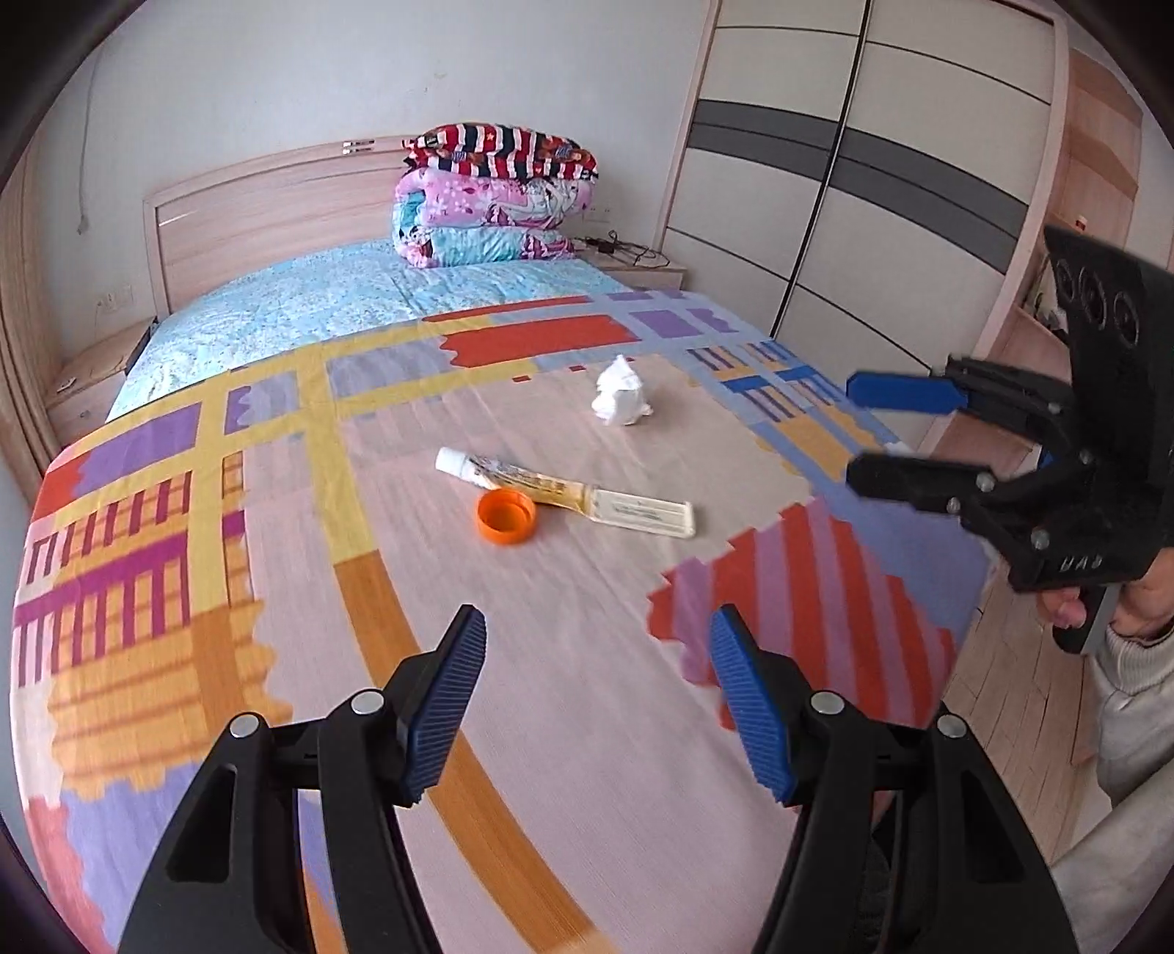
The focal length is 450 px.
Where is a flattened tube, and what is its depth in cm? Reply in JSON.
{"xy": [566, 492], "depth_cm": 25.6}
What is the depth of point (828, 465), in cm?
33.6
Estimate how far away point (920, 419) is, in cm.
138.4
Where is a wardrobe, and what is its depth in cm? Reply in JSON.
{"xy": [844, 184], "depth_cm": 125.3}
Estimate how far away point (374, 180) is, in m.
1.233
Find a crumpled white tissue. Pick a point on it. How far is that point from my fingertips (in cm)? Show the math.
Where the fingertips would meet: pixel (597, 619), depth ≈ 13.1 cm
Crumpled white tissue: pixel (622, 393), depth ≈ 28.1 cm
Forward = object depth - fingertip depth = 28.1 - 13.1 = 15.0 cm
Right of the fingertips ≈ 1.6 cm
Down from the fingertips ≈ -10.4 cm
Distance = sqrt(forward^2 + right^2 + down^2) = sqrt(15.0^2 + 1.6^2 + (-10.4)^2) = 18.3 cm
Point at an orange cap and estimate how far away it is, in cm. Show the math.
Location: (505, 516)
Edges: (474, 517), (537, 517)
Apparent span = 537 - 474 = 63 px
Physical span ≈ 3.3 cm
Depth = focal length * physical span / apparent span = 450 * 3.3 / 63 = 23.6 cm
